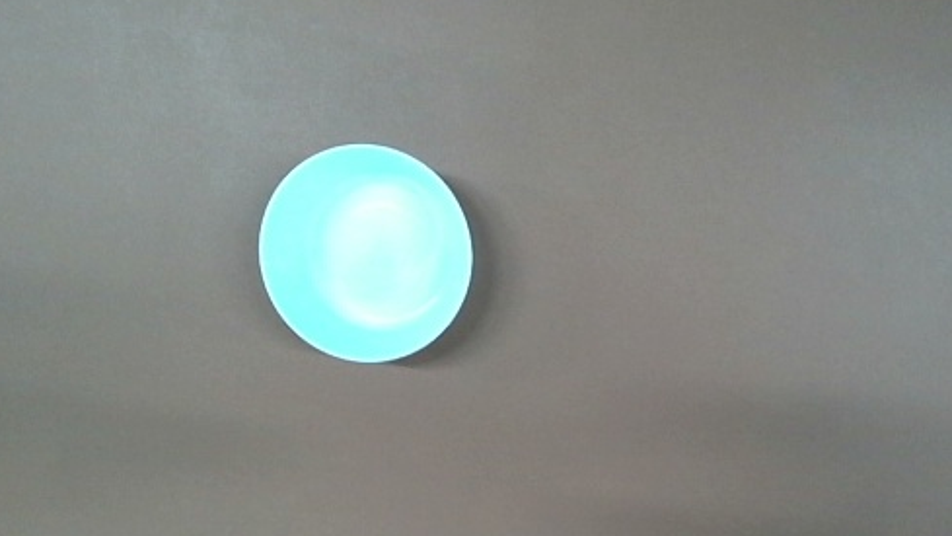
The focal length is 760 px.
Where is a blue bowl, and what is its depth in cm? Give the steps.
Location: (365, 254)
Opposite edges: (257, 254), (474, 254)
Size in the image = 474 − 257 = 217 px
True size ≈ 12.4 cm
Distance = focal length × true size / size in the image = 760 × 12.4 / 217 = 43.4 cm
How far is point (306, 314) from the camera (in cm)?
44.5
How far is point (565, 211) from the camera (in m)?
0.450
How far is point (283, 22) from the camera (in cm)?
43.7
